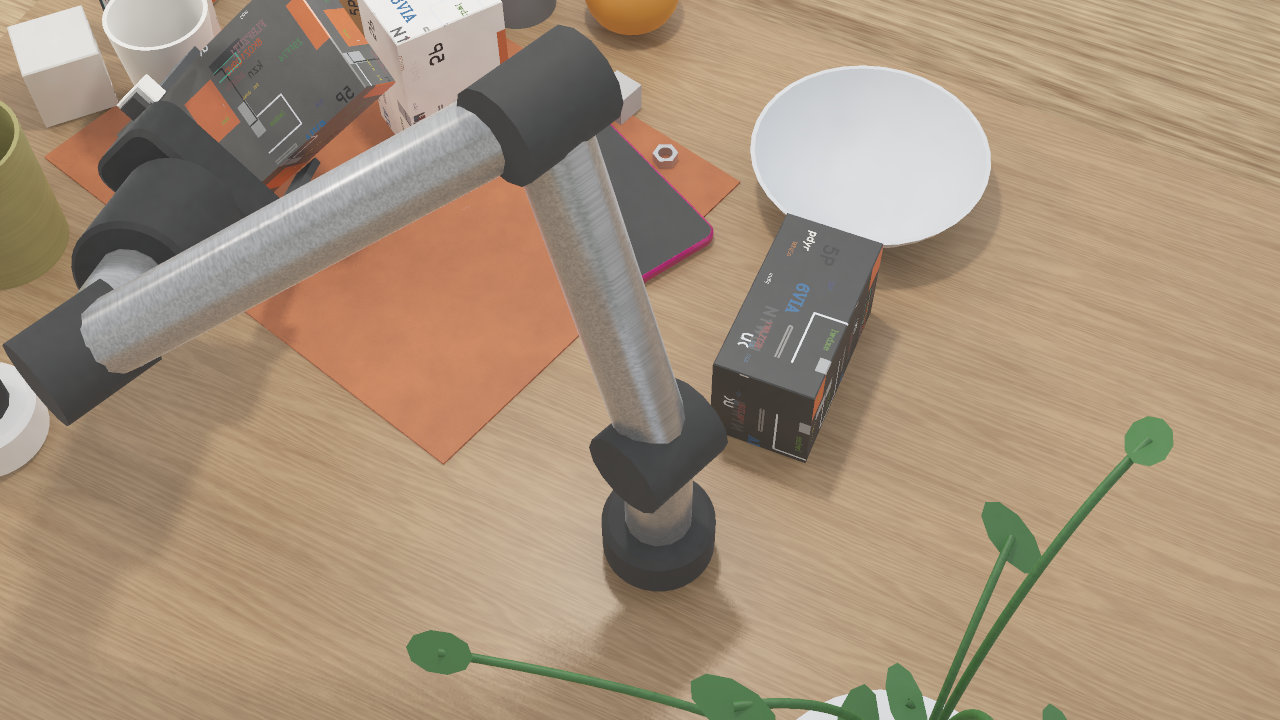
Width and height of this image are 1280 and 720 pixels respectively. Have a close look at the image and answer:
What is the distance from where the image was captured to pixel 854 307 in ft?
3.188

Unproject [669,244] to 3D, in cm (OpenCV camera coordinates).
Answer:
(2.0, -8.0, 108.4)

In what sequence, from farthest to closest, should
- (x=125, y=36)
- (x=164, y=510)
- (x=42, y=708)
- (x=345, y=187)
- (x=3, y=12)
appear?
(x=3, y=12)
(x=125, y=36)
(x=164, y=510)
(x=42, y=708)
(x=345, y=187)

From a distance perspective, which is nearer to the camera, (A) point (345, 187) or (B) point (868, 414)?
(A) point (345, 187)

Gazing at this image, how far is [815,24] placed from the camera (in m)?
2.147

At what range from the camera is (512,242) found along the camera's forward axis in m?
1.097

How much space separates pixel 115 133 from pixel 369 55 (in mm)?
268

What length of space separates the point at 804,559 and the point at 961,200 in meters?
0.292

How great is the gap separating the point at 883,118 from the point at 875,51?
1.012 meters

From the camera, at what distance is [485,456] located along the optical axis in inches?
39.41

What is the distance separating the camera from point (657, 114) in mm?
1167

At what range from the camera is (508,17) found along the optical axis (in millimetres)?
1210

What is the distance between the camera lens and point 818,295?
3.205 ft

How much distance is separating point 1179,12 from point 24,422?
5.597ft

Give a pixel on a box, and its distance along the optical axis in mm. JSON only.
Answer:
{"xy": [432, 51], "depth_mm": 1054}

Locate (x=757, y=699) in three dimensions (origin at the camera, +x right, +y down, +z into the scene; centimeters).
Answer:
(4.5, 12.9, 59.6)

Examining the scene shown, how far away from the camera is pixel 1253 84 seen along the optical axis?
2.075 m

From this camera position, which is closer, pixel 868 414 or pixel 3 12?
pixel 868 414
